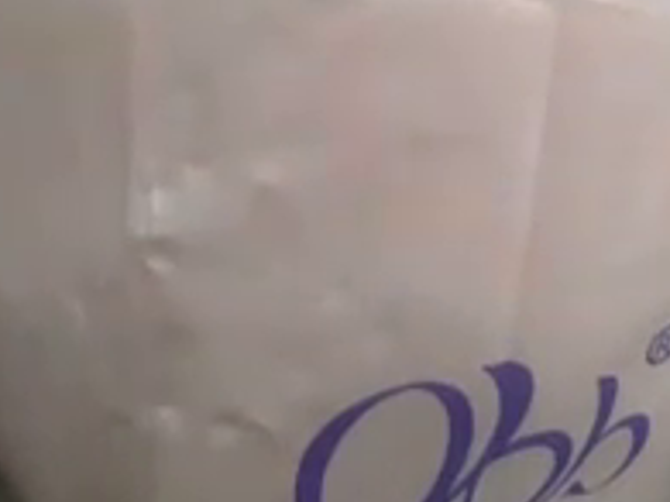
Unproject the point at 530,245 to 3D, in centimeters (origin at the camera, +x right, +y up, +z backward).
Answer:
(1.2, 0.0, -7.8)

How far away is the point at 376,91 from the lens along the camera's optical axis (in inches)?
2.79

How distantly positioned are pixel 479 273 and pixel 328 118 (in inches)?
0.61

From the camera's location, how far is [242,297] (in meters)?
0.08

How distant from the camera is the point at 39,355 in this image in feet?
0.27

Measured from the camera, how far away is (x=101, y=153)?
73mm

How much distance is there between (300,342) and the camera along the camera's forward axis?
78 mm

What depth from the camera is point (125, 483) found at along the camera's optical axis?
83 millimetres

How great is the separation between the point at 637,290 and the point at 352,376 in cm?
2.1

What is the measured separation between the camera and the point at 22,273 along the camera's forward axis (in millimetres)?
79

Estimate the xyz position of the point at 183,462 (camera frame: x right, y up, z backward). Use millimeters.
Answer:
(-11, -15, -81)

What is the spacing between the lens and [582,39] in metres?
0.07

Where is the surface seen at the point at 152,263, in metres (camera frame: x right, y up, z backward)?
(-0.013, -0.001, -0.075)

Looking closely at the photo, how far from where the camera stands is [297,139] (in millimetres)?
72

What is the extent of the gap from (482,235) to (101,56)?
2.8 centimetres
